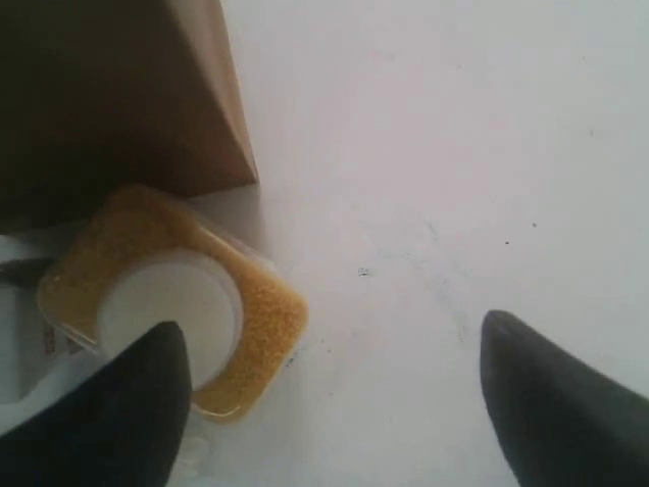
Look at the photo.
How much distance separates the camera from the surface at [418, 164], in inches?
It's roughly 12.7in from the lens.
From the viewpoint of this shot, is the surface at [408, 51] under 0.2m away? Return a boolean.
false
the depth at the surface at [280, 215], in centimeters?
Looks like 30.5cm.
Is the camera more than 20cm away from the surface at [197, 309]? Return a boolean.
false
